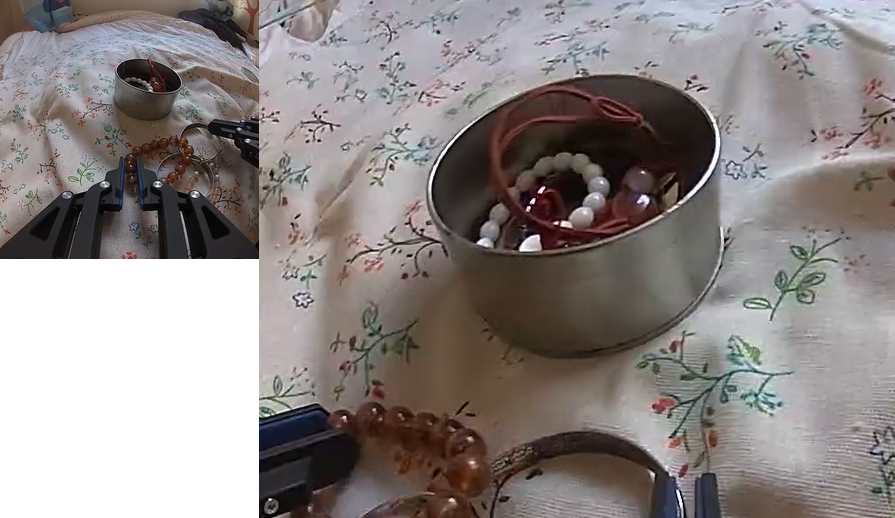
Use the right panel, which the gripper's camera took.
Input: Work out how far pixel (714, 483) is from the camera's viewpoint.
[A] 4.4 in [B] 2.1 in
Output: A
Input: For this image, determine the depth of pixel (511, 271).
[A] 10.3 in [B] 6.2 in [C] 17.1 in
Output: B
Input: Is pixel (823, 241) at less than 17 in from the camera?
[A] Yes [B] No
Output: A
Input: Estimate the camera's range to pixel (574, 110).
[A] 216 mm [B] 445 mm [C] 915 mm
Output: A
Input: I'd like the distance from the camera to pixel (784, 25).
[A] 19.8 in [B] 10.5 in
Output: B
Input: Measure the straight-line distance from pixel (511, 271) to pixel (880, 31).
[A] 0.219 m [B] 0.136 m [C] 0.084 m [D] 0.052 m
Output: A
